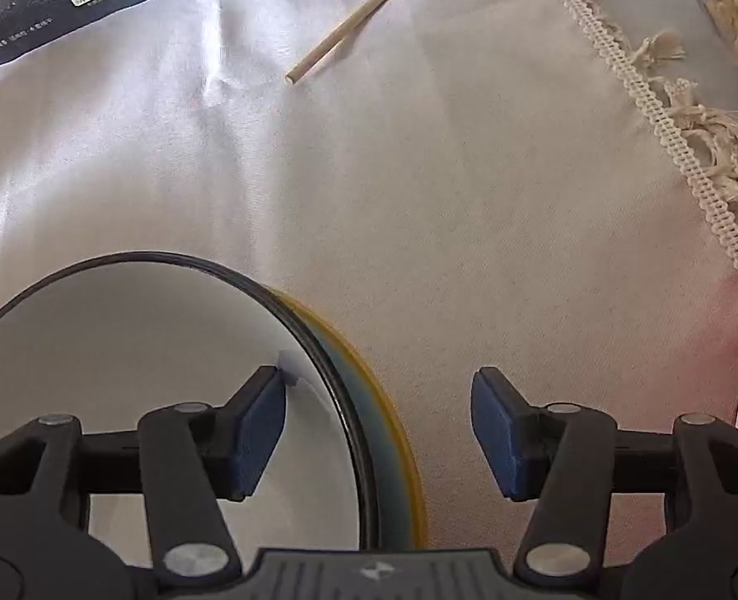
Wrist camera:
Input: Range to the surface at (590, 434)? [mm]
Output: I'd estimate 86 mm.
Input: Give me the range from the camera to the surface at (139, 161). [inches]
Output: Maybe 11.6 in.
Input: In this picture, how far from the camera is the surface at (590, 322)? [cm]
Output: The depth is 21.0 cm.
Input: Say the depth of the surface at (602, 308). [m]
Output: Maybe 0.210 m.
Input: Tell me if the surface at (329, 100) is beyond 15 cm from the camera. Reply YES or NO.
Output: YES.
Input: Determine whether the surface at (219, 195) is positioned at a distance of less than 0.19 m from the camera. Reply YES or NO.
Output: NO.
